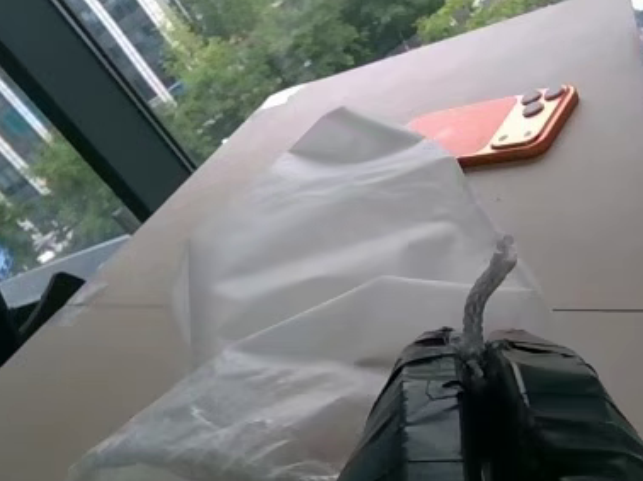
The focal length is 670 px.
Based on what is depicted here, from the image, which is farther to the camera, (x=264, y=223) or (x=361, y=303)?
(x=264, y=223)

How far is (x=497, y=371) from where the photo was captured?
0.078m

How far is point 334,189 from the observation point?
0.214 metres

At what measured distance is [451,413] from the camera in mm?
69

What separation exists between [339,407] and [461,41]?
24.16 inches

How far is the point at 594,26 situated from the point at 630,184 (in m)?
0.228

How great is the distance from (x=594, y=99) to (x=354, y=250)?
30.8 centimetres

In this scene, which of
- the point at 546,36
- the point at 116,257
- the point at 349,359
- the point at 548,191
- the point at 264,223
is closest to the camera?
the point at 349,359

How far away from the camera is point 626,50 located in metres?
0.448

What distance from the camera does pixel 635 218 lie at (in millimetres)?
317

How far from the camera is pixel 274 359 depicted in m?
0.138

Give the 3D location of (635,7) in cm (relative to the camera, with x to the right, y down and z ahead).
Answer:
(20.7, -15.5, 43.2)

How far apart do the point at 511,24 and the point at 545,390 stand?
61.5 centimetres

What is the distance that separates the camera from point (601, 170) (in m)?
0.363

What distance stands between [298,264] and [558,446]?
12.8 cm

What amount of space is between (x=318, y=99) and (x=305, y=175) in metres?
0.570

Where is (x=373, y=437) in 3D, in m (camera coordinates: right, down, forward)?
(0.006, 0.021, 0.070)

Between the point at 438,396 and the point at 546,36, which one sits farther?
the point at 546,36

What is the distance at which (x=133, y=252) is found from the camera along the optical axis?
2.509 ft

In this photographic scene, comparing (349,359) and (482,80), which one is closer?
(349,359)

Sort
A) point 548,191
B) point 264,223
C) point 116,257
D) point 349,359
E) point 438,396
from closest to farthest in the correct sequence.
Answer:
point 438,396
point 349,359
point 264,223
point 548,191
point 116,257

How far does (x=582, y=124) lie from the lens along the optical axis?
410 mm

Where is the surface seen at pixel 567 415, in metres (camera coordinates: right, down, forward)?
(0.025, 0.018, 0.066)
